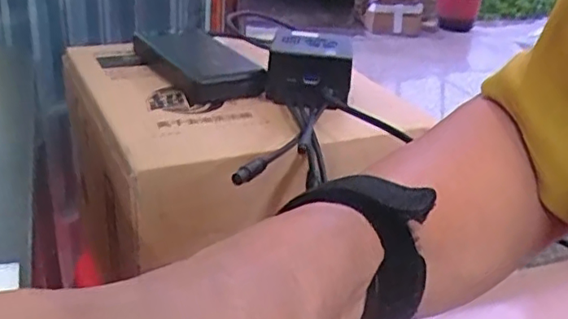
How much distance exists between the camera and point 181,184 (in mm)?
433

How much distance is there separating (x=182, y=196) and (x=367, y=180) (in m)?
0.247

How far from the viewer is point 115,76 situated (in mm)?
586

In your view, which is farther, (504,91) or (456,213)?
(504,91)

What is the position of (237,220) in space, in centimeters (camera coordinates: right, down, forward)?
(-3.6, 4.7, 46.1)

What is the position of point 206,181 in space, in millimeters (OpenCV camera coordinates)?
(-57, 16, 440)

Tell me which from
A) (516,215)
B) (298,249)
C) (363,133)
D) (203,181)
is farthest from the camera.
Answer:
(363,133)

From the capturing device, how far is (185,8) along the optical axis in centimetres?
81.4

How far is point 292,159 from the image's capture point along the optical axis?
46.1cm

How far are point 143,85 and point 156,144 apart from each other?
0.394 ft

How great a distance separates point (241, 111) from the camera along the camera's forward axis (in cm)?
51.5

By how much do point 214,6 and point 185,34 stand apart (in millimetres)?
189

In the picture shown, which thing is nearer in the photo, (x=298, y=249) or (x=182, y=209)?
(x=298, y=249)

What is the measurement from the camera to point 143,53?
0.600 metres

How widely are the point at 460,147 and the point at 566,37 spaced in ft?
0.219

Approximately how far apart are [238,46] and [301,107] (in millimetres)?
153

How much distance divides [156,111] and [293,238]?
34.9 cm

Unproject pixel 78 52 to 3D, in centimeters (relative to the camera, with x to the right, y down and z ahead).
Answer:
(-21.4, -11.2, 62.9)

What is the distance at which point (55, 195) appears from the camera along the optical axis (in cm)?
80.0

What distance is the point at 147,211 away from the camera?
42.9 centimetres

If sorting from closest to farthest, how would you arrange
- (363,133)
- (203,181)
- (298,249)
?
(298,249), (203,181), (363,133)

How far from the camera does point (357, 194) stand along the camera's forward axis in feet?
0.665

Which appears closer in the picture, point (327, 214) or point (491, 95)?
point (327, 214)
